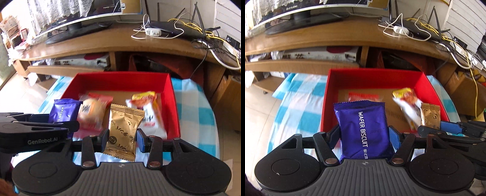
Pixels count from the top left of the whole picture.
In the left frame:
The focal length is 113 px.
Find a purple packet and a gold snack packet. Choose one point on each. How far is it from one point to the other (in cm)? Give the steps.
Purple packet: pixel (64, 111), depth ≈ 17.9 cm
Gold snack packet: pixel (123, 130), depth ≈ 13.4 cm
Gap in the image plane ≈ 10.3 cm
Depth gap = 17.9 - 13.4 = 4.5 cm
Distance = √(gap in the image plane² + depth gap²) = √(10.3² + 4.5²) = 11.2 cm
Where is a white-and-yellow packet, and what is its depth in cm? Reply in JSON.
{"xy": [149, 111], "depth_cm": 22.2}
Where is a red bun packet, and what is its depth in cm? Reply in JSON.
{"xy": [93, 113], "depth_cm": 23.3}
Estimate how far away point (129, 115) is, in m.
0.138
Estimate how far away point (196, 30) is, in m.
0.313
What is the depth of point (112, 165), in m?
0.056
